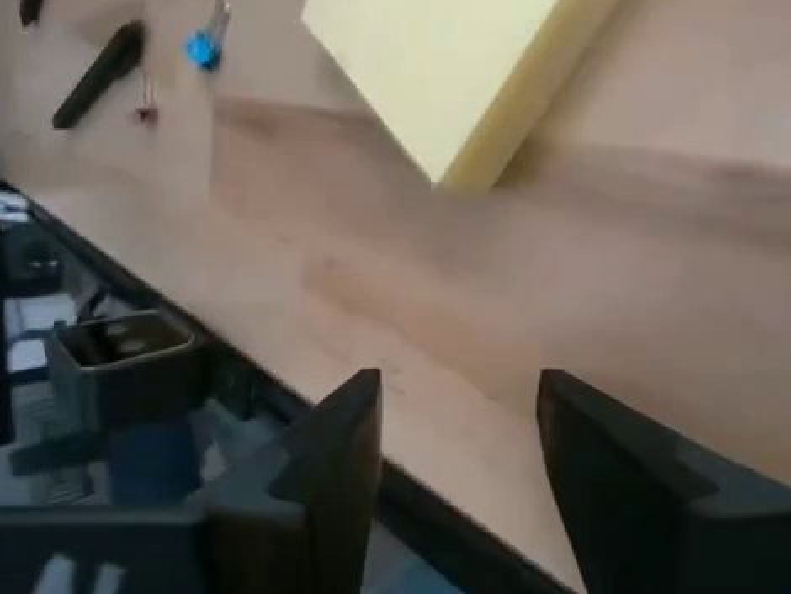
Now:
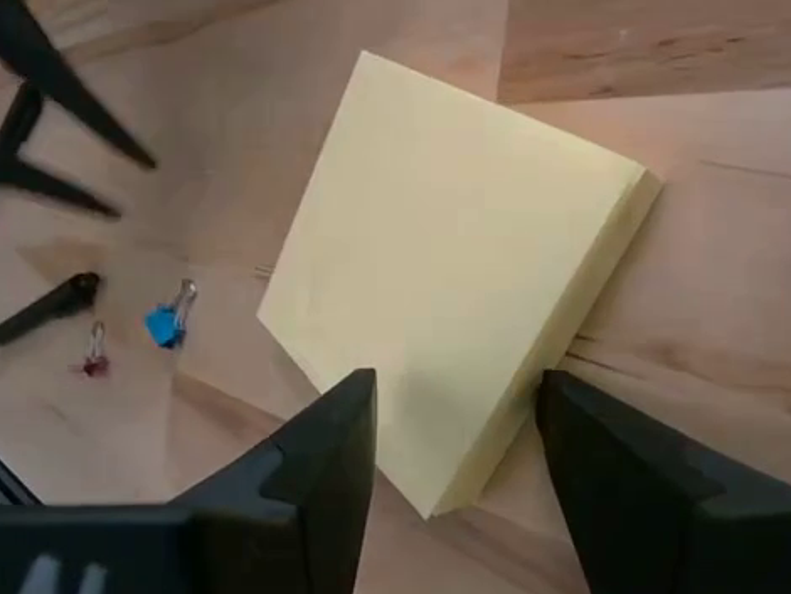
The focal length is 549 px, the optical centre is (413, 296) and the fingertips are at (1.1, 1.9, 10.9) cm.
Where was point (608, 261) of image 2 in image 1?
out of view
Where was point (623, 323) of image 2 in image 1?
out of view
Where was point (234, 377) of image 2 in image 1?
[267, 83]
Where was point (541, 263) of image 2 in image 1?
out of view
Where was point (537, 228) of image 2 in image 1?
out of view
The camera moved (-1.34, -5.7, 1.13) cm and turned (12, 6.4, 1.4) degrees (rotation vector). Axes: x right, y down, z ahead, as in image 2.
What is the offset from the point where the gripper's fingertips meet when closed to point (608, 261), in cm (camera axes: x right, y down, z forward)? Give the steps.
Same point in image 1: out of view, so can't triangulate
Depth by eye ~ 9.8 cm
Right of the camera = (x - centre x) * depth / focal length = (608 - 413) * 9.8 / 549 = 3.5 cm
Down from the camera = (y - centre y) * depth / focal length = (261 - 296) * 9.8 / 549 = -0.6 cm
Offset = (right, down, depth) - fingertips = (3.5, -0.6, 9.8) - (1.1, 1.9, 10.9) = (2.4, -2.5, -1.1) cm
Between the fingers? no
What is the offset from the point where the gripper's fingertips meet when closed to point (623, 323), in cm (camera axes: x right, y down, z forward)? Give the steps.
Same point in image 1: out of view, so can't triangulate
Depth by eye ~ 10.2 cm
Right of the camera = (x - centre x) * depth / focal length = (623 - 413) * 10.2 / 549 = 3.9 cm
Down from the camera = (y - centre y) * depth / focal length = (323 - 296) * 10.2 / 549 = 0.5 cm
Offset = (right, down, depth) - fingertips = (3.9, 0.5, 10.2) - (1.1, 1.9, 10.9) = (2.8, -1.4, -0.7) cm
Between the fingers? maybe
